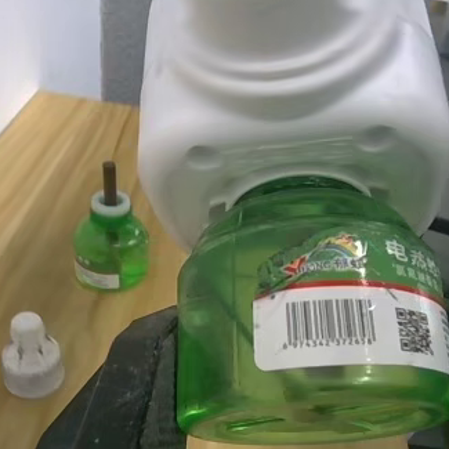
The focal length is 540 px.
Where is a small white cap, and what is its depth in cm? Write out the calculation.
Location: (32, 357)
Edges: (2, 355), (61, 355)
Size in the image = 61 - 2 = 59 px
Actual size ≈ 2.5 cm
Depth = focal length * actual size / size in the image = 540 * 2.5 / 59 = 22.9 cm
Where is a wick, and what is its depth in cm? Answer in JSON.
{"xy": [109, 181], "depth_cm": 28.6}
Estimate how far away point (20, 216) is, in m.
0.337
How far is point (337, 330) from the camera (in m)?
0.067
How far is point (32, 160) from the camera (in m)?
0.392
